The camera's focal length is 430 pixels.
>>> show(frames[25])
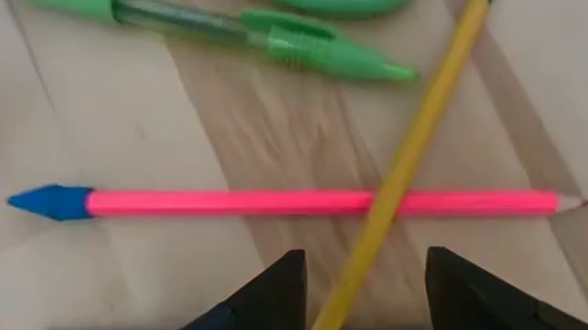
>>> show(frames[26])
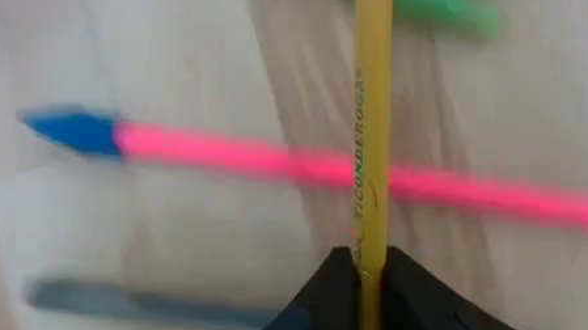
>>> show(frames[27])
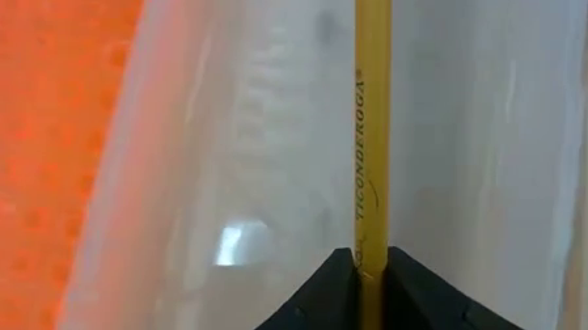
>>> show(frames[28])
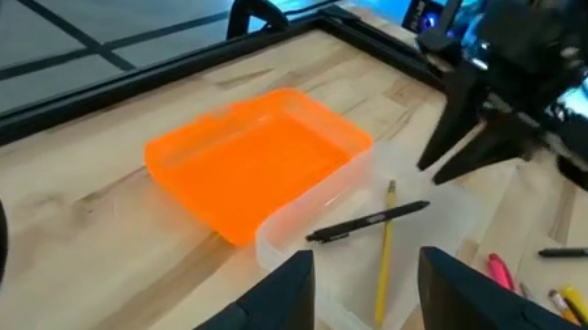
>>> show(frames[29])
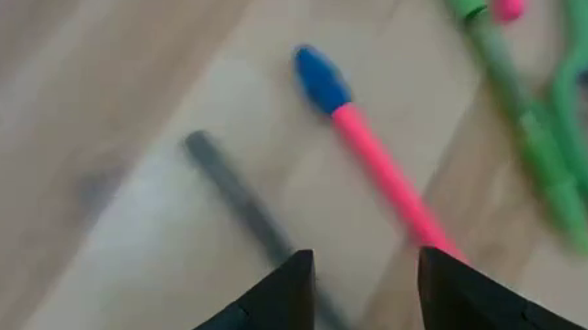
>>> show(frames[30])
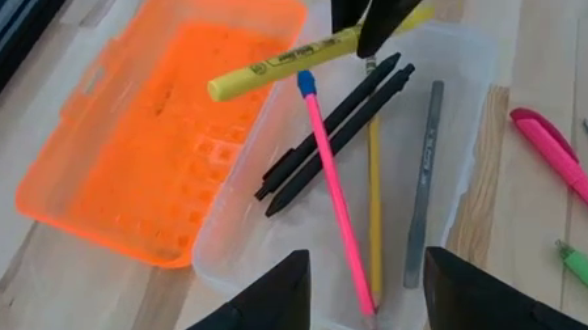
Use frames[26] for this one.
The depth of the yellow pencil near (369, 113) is 8.4 centimetres.
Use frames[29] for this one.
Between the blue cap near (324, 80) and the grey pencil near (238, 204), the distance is 5.0 centimetres.
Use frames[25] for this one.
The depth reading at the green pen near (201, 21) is 14.0 centimetres.
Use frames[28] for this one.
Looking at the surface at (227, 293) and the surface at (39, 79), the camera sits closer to the surface at (227, 293).
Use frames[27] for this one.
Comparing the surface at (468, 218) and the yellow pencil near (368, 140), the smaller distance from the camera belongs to the yellow pencil near (368, 140).
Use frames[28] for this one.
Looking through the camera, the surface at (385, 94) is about 64.0 centimetres away.
